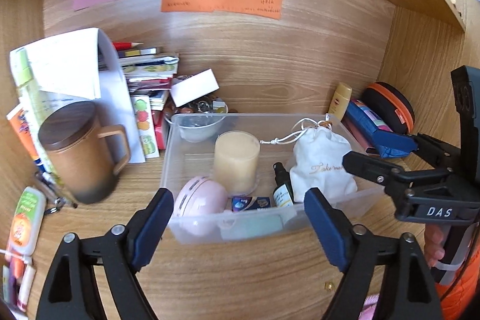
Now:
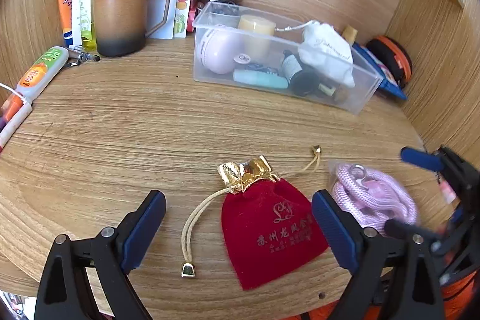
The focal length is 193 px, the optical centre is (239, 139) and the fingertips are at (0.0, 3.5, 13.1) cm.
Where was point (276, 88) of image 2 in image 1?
[269, 234]
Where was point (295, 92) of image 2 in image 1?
[291, 230]
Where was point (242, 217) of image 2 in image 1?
out of view
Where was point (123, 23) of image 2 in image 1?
[84, 177]
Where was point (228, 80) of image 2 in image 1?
[217, 239]
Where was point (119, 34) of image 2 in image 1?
[85, 187]
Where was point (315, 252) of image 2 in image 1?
out of view
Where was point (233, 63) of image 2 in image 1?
[218, 227]
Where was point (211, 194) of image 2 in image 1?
out of view
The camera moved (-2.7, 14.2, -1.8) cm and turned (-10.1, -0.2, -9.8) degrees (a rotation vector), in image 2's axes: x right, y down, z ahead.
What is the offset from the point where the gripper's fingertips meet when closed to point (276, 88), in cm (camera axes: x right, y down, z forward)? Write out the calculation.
In image 1: (269, 234)
Lens distortion: too large to triangulate
Depth ≈ 23.6 cm
Right of the camera ≈ 4.7 cm
Down from the camera ≈ -6.5 cm
From the fingertips = (right, down, depth) − fingertips = (4.7, -6.5, 23.6) − (0.0, 3.5, 13.1) = (4.7, -10.0, 10.5) cm
Between the fingers? no
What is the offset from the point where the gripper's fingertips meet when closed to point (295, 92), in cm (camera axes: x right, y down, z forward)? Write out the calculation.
In image 1: (291, 230)
Lens distortion: too large to triangulate
Depth ≈ 24.1 cm
Right of the camera ≈ 7.4 cm
Down from the camera ≈ -6.2 cm
From the fingertips = (right, down, depth) − fingertips = (7.4, -6.2, 24.1) − (0.0, 3.5, 13.1) = (7.4, -9.7, 11.0) cm
Between the fingers? no
